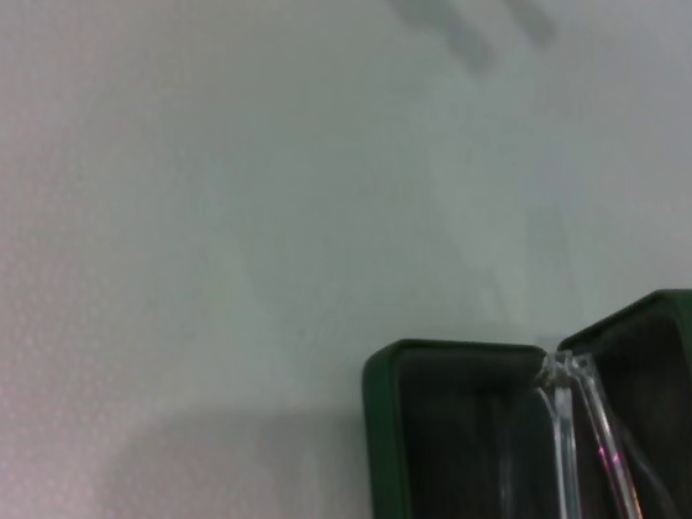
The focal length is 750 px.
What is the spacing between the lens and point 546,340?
0.936 feet

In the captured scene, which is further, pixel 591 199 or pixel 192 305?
pixel 591 199

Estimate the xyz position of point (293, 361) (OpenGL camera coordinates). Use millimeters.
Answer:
(-16, -32, -231)

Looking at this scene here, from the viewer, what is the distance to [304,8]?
0.937 feet

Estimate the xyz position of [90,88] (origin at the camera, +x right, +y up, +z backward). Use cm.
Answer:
(-7.6, 5.1, -22.9)

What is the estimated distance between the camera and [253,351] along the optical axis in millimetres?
226

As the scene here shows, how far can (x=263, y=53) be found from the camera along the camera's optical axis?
268 mm

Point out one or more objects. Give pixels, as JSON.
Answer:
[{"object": "case", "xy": [384, 426]}, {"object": "folded glasses", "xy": [571, 455]}]

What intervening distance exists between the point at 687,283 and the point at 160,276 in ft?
0.82

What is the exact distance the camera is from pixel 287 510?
211 mm

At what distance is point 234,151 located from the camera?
247mm

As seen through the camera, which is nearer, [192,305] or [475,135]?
[192,305]

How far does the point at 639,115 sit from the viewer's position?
372mm

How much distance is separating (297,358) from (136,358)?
4.9 cm

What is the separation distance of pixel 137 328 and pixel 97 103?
0.231 feet

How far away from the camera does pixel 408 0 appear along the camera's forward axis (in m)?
0.32

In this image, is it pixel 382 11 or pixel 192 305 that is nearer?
pixel 192 305
